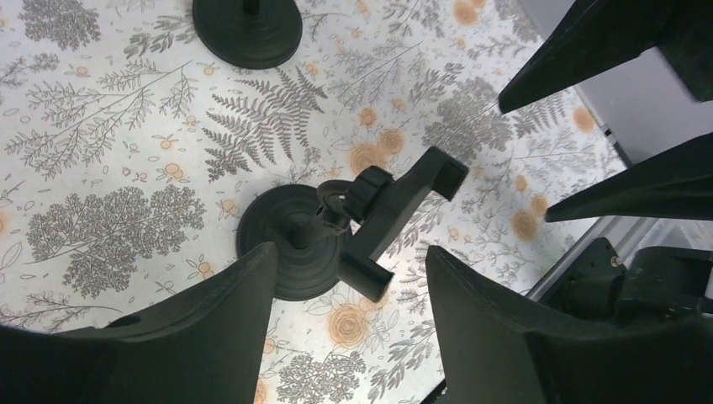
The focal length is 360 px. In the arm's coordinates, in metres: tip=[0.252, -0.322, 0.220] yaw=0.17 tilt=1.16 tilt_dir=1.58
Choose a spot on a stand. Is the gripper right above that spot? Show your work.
Stand: at (248, 29)
Where the gripper would land: (353, 251)
Gap right in the image ≈ -0.049 m
Gap up in the image ≈ 0.248 m
Image right, in the arm's axes = (cos(yaw), sin(yaw)) = (cos(0.17), sin(0.17)) = (0.986, 0.169)
Image up, in the arm's axes = (-sin(yaw), cos(yaw)) = (-0.169, 0.986)
Move = gap right × image right + gap up × image up = -0.049 × (0.986, 0.169) + 0.248 × (-0.169, 0.986) = (-0.090, 0.236) m
New position = tip + move = (0.252, -0.322) + (-0.090, 0.236) = (0.162, -0.086) m
Length of the move = √((-0.090)² + 0.236²) = 0.253 m
Lined up (within 0.02 m)? 0.253 ≥ 0.02, so no
